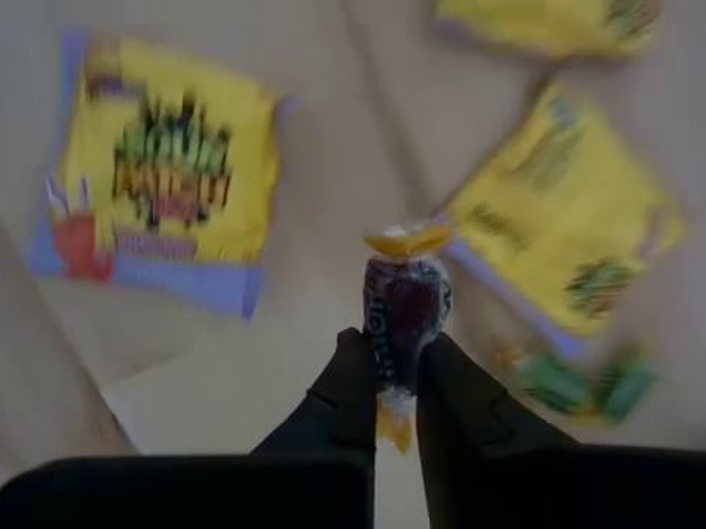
| the yellow packet at <166, 169> grasp width | 0.066 meters. |
| farther item, the yellow packet at <166, 169> vs the small dark wrapped candy at <402, 312> | The yellow packet. |
| dist the yellow packet at <166, 169> to the small dark wrapped candy at <402, 312> | 0.093 meters. |
